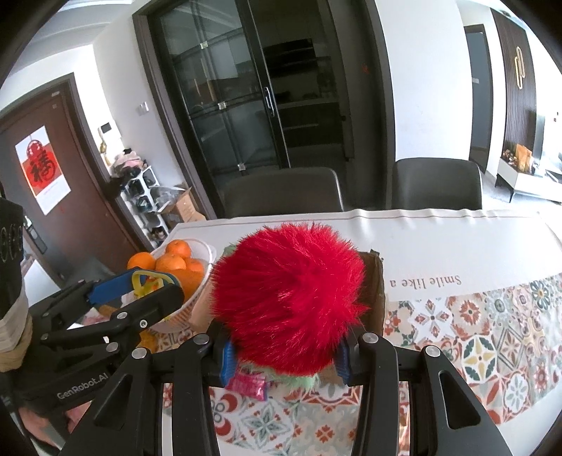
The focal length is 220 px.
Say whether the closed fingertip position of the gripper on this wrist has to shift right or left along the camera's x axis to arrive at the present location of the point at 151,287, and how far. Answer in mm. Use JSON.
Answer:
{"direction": "left", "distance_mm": 103}

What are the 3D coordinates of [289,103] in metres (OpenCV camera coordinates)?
(0.078, -1.995, 2.671)

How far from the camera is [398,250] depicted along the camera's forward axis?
0.451 meters

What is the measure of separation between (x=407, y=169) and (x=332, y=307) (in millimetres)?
648

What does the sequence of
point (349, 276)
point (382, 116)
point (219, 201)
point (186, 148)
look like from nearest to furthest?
point (349, 276) → point (382, 116) → point (186, 148) → point (219, 201)

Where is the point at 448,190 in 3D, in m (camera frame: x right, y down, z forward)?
(0.531, -0.166, 0.539)

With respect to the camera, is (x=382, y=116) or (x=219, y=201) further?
(x=219, y=201)

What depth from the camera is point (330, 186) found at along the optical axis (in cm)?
58.7

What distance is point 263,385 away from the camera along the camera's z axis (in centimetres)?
28.7

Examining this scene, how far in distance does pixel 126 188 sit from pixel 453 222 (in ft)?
6.980

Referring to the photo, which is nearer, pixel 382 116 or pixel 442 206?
pixel 442 206

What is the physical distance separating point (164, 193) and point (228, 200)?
1.187m

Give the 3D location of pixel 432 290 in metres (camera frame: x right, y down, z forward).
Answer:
(0.296, 0.098, 0.351)

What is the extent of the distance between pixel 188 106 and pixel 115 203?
3.433ft

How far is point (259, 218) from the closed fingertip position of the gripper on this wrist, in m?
0.551

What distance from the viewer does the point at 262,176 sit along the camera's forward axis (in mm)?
634

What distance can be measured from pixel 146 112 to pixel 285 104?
2.074m

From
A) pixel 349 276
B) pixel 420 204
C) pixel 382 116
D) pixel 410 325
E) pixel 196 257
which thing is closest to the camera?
pixel 349 276

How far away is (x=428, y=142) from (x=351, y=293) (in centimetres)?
146.6

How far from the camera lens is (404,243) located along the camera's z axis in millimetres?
462

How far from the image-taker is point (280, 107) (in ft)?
8.926

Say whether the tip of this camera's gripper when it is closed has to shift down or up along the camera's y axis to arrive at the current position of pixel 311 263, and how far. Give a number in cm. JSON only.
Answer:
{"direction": "up", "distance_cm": 2.9}

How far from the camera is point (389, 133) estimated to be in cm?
108.1

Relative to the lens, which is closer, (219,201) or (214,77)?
(214,77)

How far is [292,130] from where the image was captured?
2.931 meters

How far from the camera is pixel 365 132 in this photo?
1.309 metres

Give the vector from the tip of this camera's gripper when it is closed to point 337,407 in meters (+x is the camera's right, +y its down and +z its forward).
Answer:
(0.079, 0.213, 0.120)
